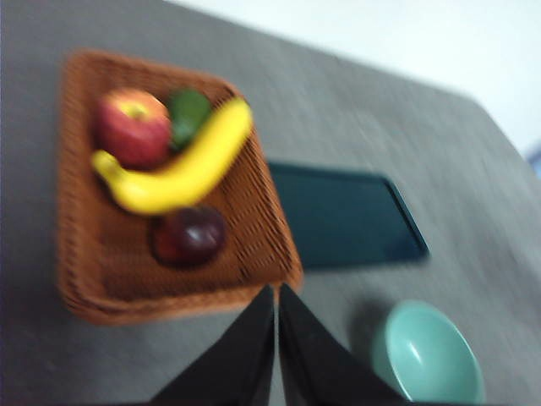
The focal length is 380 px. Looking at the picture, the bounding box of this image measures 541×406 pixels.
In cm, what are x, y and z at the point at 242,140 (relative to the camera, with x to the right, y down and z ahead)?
(-3.9, -7.1, 43.3)

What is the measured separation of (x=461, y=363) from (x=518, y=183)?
2.097 feet

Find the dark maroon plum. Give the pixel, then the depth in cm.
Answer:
(190, 236), 31.3 cm

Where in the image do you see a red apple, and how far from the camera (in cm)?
(132,127), 34.2 cm

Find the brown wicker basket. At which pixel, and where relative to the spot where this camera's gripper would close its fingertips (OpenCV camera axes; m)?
(84,278), offset (-0.134, 0.022, 0.142)

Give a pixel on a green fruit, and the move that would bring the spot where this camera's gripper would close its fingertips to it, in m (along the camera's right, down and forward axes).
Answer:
(188, 115), offset (-0.093, -0.122, 0.279)

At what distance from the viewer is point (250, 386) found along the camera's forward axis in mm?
78

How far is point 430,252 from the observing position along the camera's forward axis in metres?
0.576

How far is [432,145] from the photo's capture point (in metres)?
0.794

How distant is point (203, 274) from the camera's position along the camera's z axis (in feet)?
1.200

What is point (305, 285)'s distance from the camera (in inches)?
16.92

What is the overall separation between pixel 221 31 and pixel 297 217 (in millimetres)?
380

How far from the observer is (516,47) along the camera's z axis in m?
0.980

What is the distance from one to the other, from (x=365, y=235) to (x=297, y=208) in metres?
0.108

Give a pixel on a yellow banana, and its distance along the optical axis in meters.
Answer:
[182,164], 0.374 meters

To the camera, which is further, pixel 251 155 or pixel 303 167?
pixel 303 167

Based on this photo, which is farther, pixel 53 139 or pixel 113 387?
pixel 53 139

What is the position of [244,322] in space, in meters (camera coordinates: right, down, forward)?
(-0.008, 0.030, 0.095)

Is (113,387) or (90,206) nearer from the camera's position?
(113,387)

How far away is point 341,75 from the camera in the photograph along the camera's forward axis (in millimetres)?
785

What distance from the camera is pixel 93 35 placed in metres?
0.505

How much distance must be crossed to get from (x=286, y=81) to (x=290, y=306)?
0.611m
